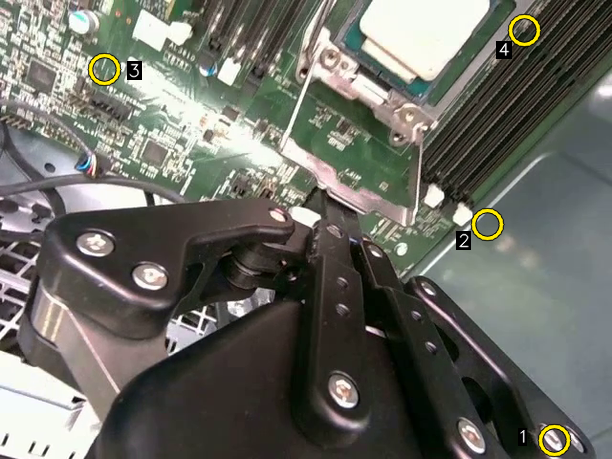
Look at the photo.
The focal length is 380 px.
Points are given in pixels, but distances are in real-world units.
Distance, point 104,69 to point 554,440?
approx. 208 millimetres
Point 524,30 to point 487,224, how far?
approx. 93 millimetres
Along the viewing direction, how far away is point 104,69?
approx. 172 millimetres
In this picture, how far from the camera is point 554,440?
approx. 79 millimetres
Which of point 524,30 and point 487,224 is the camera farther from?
point 487,224
